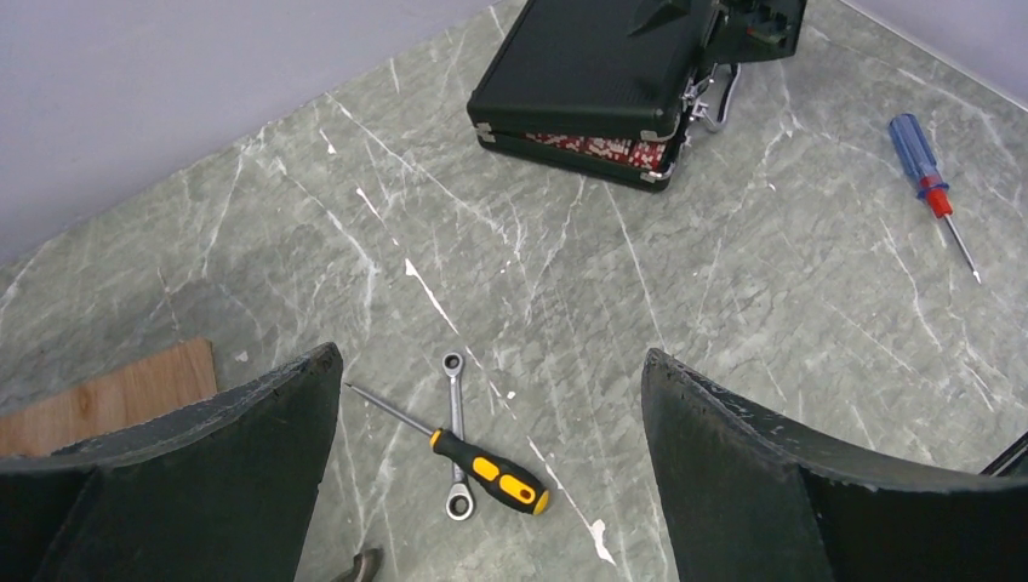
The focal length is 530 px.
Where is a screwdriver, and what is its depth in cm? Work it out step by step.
Location: (904, 127)
Edges: (896, 116), (975, 278)
Size in pixels = √((975 - 896)² + (278 - 116)²) = 180 px
Physical size ≈ 17.7 cm
Depth = focal length · physical size / size in pixels = 530 · 17.7 / 180 = 52.1 cm
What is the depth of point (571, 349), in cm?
46.4
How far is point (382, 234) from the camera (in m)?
0.54
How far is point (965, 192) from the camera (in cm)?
49.2
